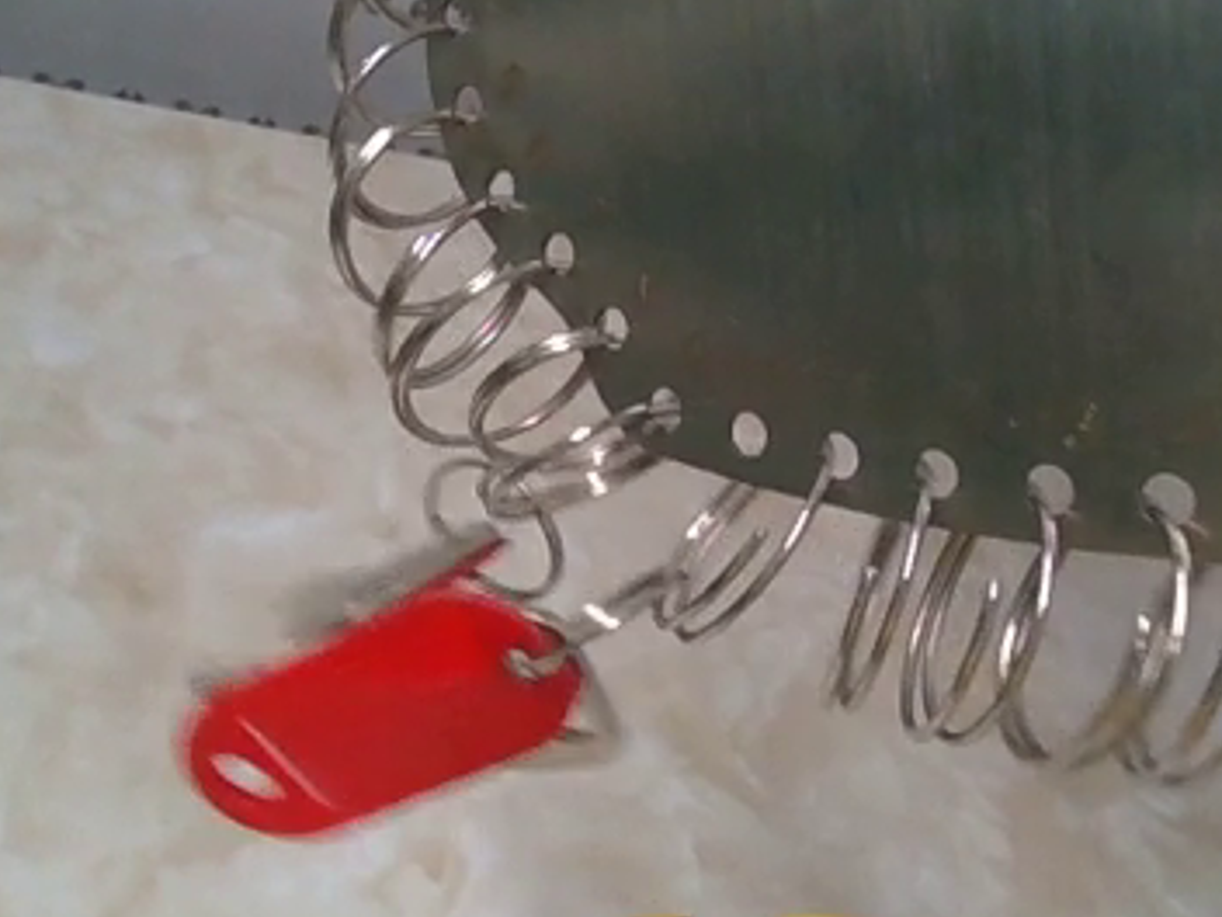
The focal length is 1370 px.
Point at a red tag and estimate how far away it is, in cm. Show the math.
Location: (411, 699)
Endpoints: (341, 637), (422, 791)
Apparent span = sqrt((422 - 341)^2 + (791 - 637)^2) = 174 px
Physical span ≈ 1.9 cm
Depth = focal length * physical span / apparent span = 1370 * 1.9 / 174 = 15.0 cm
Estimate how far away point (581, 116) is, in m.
0.127
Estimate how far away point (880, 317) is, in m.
0.113
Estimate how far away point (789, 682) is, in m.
0.465
